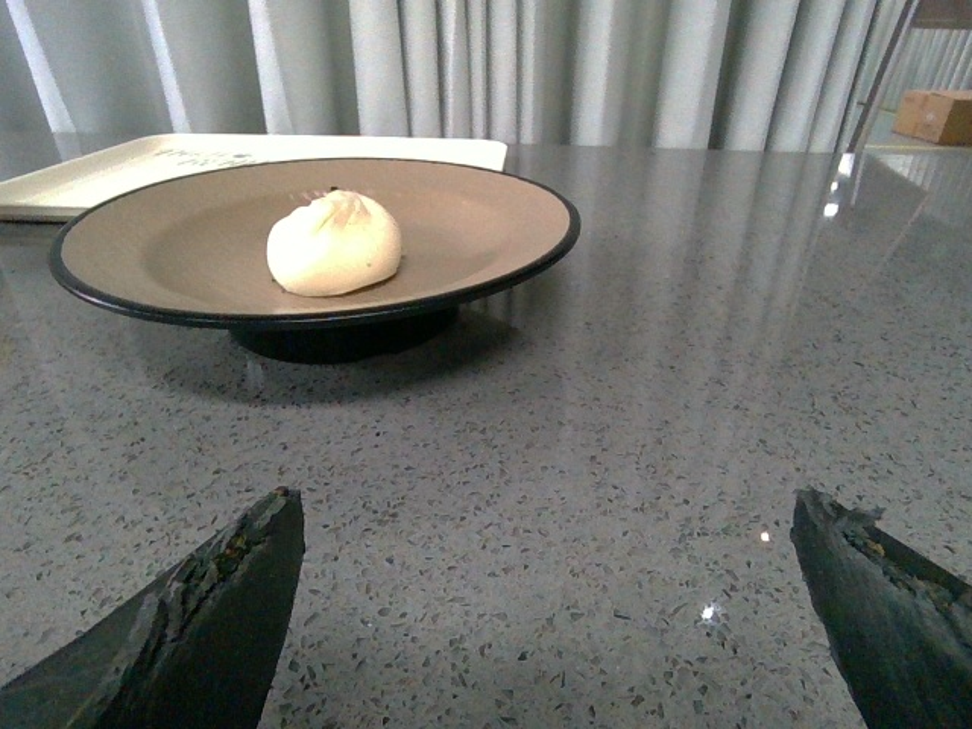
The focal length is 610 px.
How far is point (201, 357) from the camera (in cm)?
26.1
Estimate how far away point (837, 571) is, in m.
0.088
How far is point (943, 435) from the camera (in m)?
0.218
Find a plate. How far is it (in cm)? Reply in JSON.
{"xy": [170, 251], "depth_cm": 27.8}
